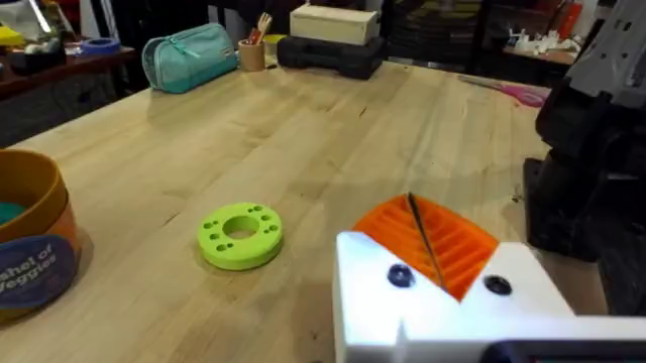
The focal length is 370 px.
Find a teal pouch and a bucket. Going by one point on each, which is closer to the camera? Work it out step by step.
Teal pouch: at (189, 54), depth: about 73.1 cm
Bucket: at (30, 247), depth: about 28.8 cm
Depths: 28.8 < 73.1
Closer: bucket
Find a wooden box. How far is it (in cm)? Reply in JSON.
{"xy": [335, 22], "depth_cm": 85.9}
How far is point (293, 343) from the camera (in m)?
0.308
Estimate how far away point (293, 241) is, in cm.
40.6
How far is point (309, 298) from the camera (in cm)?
34.6
